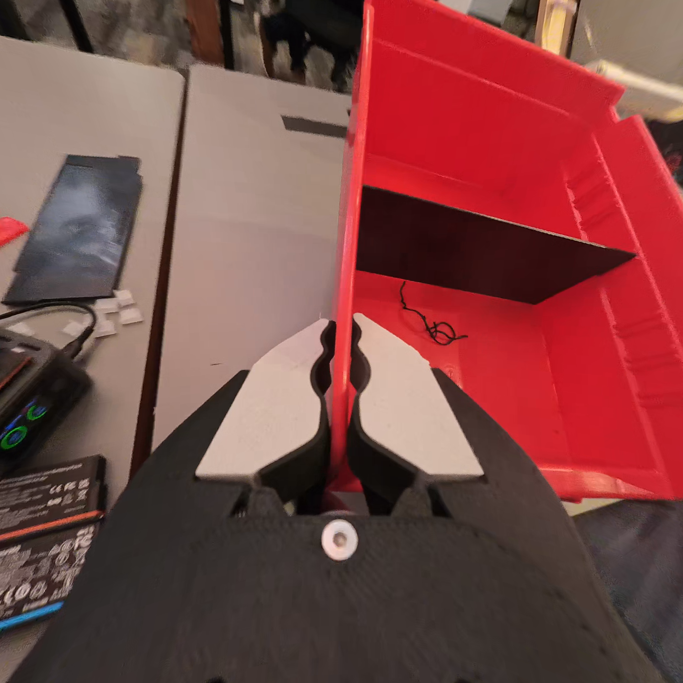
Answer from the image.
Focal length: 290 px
Input: From this vantage point, how far off is the surface at (524, 183)? Roughly is fine. Write numbers in words.
Output: Twenty-eight centimetres.
Input: The surface at (501, 248) is how far from the camera? Roughly is fine. Write numbers in words.
Output: Nineteen centimetres.
Input: Does the surface at (372, 245) or the surface at (559, 337) sit farther from the camera?
Output: The surface at (559, 337).
Input: What depth would a depth sensor at the camera report for the surface at (155, 361)? Roughly is fine. Write numbers in words.
Output: Twenty-four centimetres.
Input: depth from camera for the surface at (485, 32)
Roughly is fine. Write numbers in words.
Output: Twenty centimetres.
Input: Between the surface at (524, 183) and the surface at (485, 32), what's the distance? Roughly is fine. Write numbers in words.
Output: Thirteen centimetres.
Input: Depth of the surface at (290, 595) from the viewer? Roughly is fine. Write numbers in words.
Output: Four centimetres.
Input: How far apart are the surface at (559, 337) and the surface at (290, 595) in real space, point to point? Roughly is fine. Write numbers in words.
Output: Twenty-seven centimetres.
